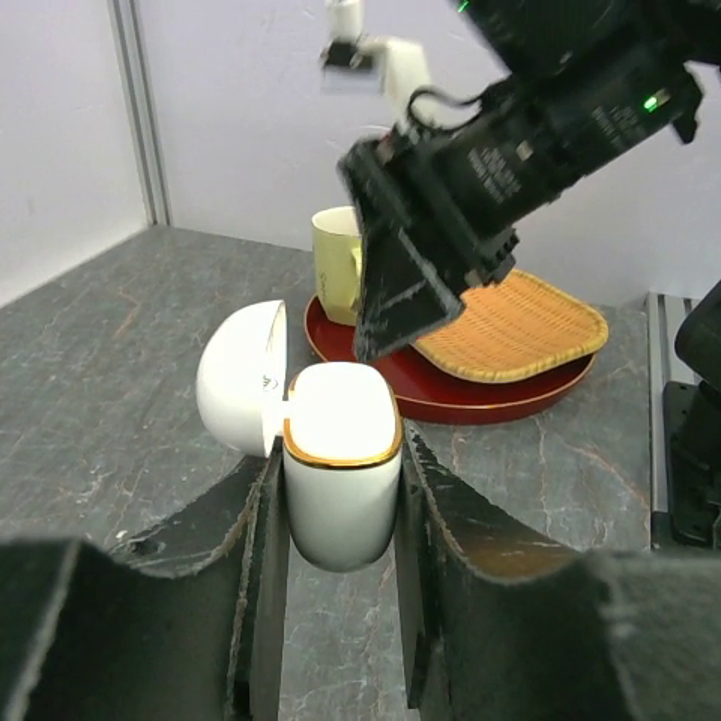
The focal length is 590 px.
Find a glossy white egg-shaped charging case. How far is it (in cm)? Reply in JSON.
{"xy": [338, 424], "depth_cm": 11.1}
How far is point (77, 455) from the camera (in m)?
0.480
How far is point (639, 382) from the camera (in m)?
0.577
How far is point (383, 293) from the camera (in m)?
0.329
